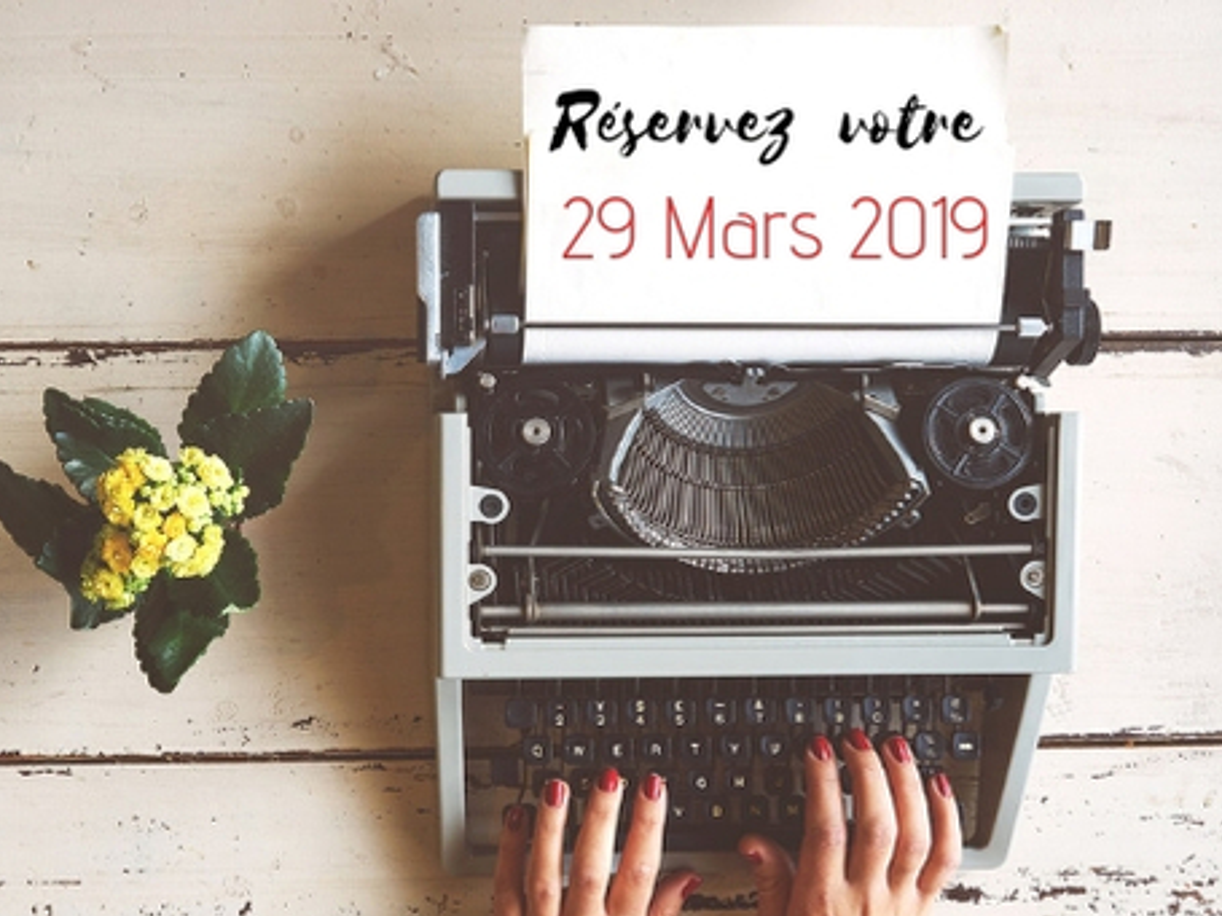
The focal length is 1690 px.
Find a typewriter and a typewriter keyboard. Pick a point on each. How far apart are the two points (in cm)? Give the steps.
Typewriter: pixel (745, 543), depth: about 76.3 cm
Typewriter keyboard: pixel (723, 742), depth: about 79.3 cm
Offset across the image: about 9.4 cm
Depth offset = 79.3 - 76.3 = 3.0 cm
Straight-line distance = sqrt(offset across the image^2 + depth offset^2) = sqrt(9.4^2 + 3.0^2) = 9.9 cm
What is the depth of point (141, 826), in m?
0.84
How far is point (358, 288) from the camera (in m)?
0.82
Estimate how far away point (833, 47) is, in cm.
70.5
